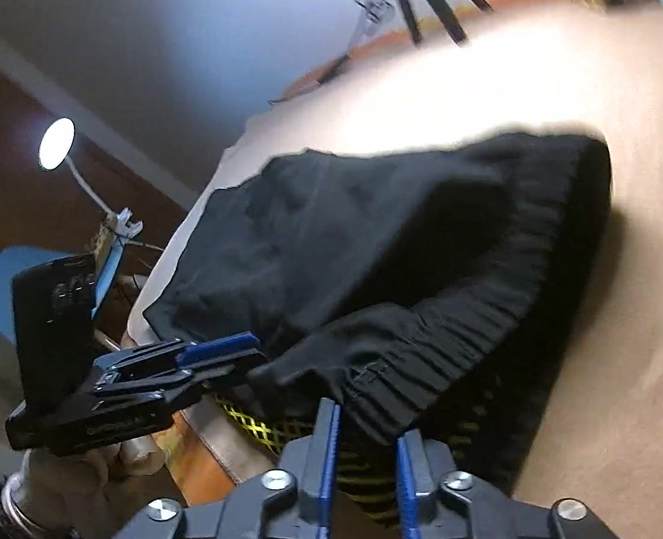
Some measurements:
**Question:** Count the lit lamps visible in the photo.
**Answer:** There is one lit lamp.

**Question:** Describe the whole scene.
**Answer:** A black piece of clothing with a gathered elastic edge lies on a tan surface, with some yellow and black patterned material showing beneath it. Two dark grippers with blue finger pads are at its near side, one of them reaching in from the left. A lit lamp stands in the background on the left, and a pale bluish wall is behind the table.

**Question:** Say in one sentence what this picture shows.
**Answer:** A gripper with blue-lined fingers is at the edge of a black garment with a gathered elastic band, while a second gripper holds it from the left.

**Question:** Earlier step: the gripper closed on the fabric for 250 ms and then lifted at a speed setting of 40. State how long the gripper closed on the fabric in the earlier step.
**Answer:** The gripper closed on the fabric for 250 ms.

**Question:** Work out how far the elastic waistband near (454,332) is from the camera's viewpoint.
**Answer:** 12.4 cm.

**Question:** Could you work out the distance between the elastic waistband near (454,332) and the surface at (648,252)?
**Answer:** 9.8 cm.

